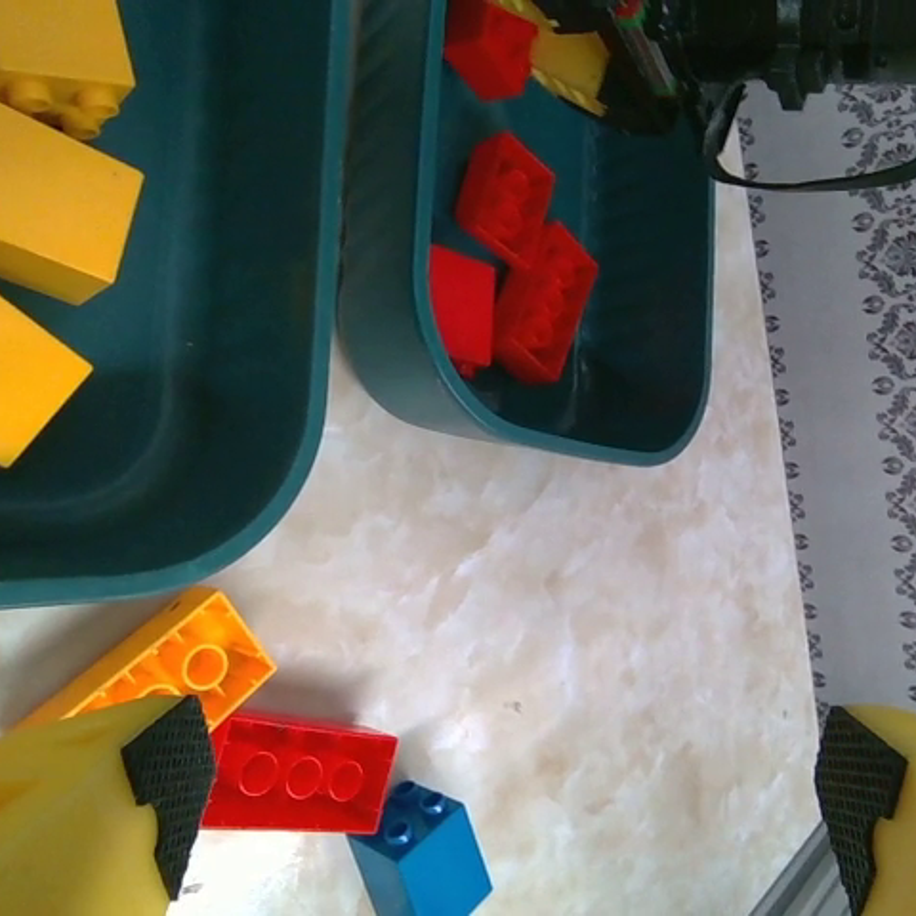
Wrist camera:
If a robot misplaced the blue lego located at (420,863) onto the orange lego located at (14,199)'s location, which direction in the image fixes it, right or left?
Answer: right
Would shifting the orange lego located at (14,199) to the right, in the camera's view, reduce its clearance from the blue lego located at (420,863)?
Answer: yes
